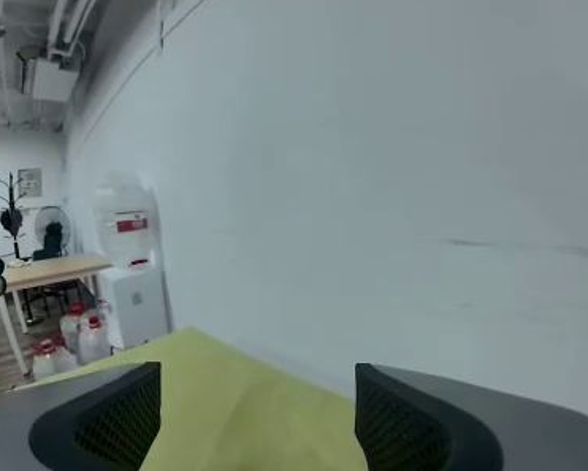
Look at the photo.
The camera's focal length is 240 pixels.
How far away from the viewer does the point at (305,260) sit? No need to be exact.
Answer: 67 centimetres
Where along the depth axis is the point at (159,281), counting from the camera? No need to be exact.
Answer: 114 centimetres
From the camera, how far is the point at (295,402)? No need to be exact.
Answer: 41 centimetres
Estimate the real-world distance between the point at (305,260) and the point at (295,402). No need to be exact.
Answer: 36 centimetres
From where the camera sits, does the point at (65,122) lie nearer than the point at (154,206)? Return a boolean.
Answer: false
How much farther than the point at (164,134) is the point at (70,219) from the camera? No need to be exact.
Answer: 206 centimetres
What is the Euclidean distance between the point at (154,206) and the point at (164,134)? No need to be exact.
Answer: 39 centimetres
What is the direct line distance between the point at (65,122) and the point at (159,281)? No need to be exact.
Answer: 434 centimetres
